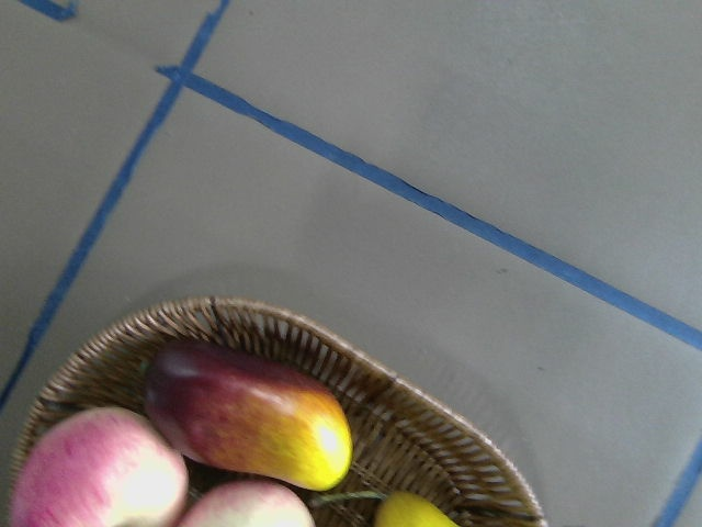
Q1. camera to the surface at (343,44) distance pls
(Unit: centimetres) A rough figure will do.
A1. 33 centimetres or so.

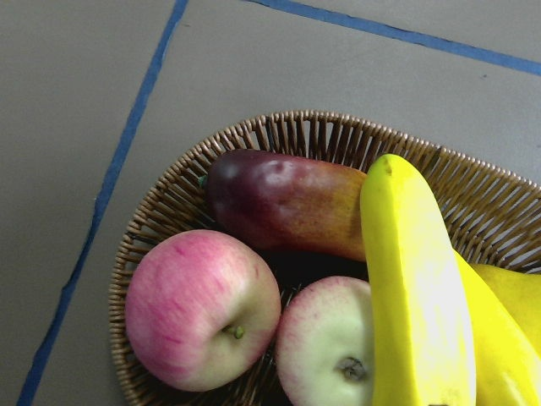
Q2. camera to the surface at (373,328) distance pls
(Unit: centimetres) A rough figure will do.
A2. 19 centimetres or so.

